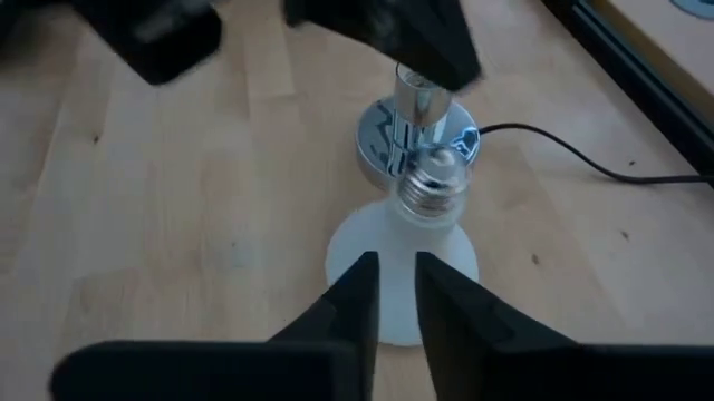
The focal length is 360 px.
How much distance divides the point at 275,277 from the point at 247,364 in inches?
8.40

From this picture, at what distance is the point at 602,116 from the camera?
31.7 centimetres

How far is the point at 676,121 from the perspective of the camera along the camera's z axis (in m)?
0.293

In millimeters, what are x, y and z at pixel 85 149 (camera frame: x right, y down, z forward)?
(-232, -46, 305)

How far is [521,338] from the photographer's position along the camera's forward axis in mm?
60

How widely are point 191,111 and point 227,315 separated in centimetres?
19.3

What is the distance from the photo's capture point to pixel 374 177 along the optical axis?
276mm

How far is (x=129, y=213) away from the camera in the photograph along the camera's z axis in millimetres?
271

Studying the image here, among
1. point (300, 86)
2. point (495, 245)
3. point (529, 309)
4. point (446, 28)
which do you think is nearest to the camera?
point (446, 28)

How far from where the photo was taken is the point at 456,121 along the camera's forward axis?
296mm

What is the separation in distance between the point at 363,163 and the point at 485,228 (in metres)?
0.102

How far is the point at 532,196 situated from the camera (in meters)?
0.274

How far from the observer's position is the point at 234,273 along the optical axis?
9.63 inches

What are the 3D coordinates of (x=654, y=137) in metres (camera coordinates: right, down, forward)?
(0.243, -0.055, 0.303)

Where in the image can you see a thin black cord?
(580, 156)

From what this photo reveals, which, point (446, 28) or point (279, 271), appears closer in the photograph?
point (446, 28)

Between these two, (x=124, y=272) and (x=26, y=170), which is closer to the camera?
(x=124, y=272)

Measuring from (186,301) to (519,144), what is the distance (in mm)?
274
